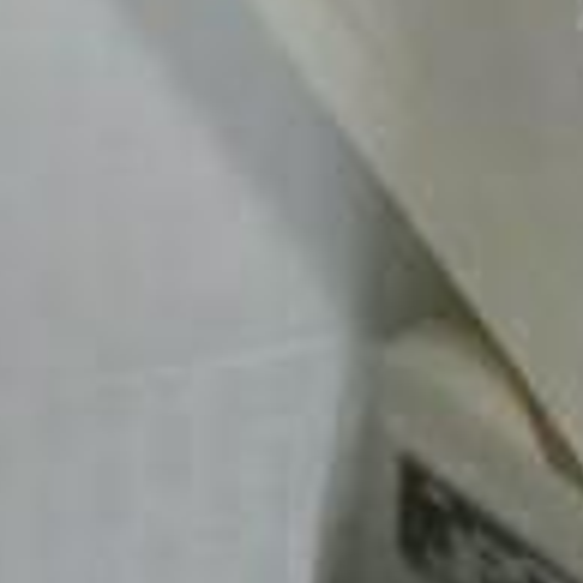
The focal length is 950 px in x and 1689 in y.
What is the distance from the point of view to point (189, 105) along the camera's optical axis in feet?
0.486

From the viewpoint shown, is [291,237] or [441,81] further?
[291,237]

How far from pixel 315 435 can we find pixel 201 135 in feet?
0.102

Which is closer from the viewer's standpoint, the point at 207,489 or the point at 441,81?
the point at 441,81

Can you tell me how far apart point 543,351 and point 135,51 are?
6.8 cm

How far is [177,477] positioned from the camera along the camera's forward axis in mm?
153

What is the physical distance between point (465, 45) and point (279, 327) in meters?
0.045

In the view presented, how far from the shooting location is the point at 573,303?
0.117m

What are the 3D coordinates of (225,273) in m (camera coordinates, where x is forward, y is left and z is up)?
(0.149, 0.010, 0.002)

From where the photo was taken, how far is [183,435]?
15.2 cm

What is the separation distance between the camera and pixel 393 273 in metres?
0.145

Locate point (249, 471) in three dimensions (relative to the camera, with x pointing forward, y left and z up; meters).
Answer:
(0.151, 0.006, -0.016)

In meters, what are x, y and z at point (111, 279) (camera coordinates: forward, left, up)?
(0.152, 0.027, 0.001)

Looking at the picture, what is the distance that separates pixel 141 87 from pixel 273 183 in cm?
2.1

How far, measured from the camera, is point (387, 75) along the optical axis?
0.118 metres

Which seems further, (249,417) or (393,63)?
(249,417)

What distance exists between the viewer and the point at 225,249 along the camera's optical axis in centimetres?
14.9

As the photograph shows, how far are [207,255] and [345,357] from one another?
0.90 inches

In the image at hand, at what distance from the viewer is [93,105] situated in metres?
0.151

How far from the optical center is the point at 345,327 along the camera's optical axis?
147 millimetres

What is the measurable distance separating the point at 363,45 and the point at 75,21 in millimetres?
52
